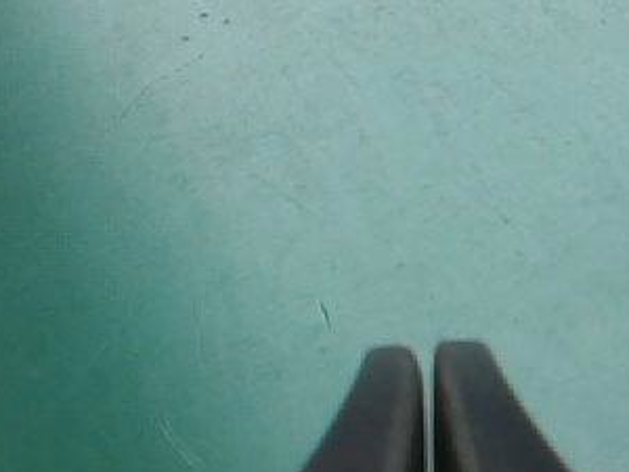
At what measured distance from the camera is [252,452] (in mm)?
294

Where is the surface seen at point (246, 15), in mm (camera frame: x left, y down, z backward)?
(27, -86, -403)

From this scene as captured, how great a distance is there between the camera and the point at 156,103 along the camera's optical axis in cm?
38.3

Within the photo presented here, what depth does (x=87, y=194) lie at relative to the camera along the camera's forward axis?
0.362 m

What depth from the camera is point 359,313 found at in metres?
0.313

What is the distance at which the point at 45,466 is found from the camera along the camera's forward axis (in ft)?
0.999

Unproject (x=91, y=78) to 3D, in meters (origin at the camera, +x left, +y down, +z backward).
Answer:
(0.083, -0.060, -0.397)

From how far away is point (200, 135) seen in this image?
0.369 m

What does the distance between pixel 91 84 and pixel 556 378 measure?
0.208 metres

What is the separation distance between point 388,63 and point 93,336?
0.139 m

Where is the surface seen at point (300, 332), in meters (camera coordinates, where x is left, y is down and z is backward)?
(0.004, 0.028, -0.313)

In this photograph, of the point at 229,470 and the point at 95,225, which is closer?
the point at 229,470

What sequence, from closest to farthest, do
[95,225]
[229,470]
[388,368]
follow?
[388,368] < [229,470] < [95,225]

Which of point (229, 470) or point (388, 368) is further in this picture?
point (229, 470)

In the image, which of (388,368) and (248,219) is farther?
(248,219)

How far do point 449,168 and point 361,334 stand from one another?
0.219 feet

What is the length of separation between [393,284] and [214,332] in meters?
0.055

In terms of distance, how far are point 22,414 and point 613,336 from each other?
0.562ft

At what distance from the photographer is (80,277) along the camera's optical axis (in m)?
0.341

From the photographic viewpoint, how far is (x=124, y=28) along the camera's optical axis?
0.411 metres

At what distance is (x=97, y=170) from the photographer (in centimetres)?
36.8

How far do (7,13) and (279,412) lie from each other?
222mm

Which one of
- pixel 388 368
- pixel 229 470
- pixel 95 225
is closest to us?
pixel 388 368
